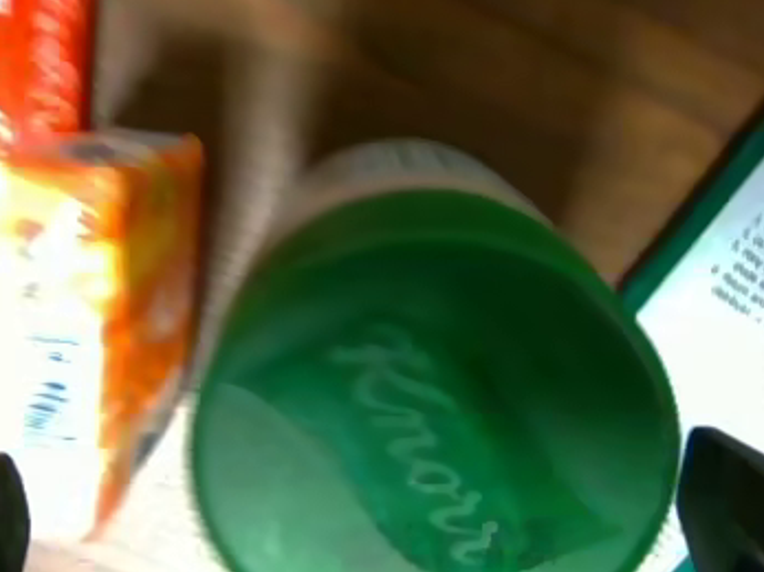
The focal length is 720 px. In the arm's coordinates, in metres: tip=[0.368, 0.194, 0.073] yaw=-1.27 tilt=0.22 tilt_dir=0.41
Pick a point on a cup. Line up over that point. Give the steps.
Cup: at (432, 427)
Spot straight below the gripper: (333, 502)
Error right in the image ~ 0.013 m
Error up in the image ~ 0.012 m
Image right, in the arm's axes = (cos(yaw), sin(yaw)) = (cos(-1.27), sin(-1.27)) = (0.296, -0.955)
Image up, in the arm's axes = (-sin(yaw), cos(yaw)) = (0.955, 0.296)
Move = error right * image right + error up * image up = 0.013 * (0.296, -0.955) + 0.012 * (0.955, 0.296) = (0.015, -0.009) m
Target = tip + move = (0.368, 0.194) + (0.015, -0.009) = (0.383, 0.185) m
Length of the move = sqrt(0.015**2 + (-0.009)**2) = 0.017 m
Lined up already (within 0.02 m)? 0.017 < 0.02, so yes
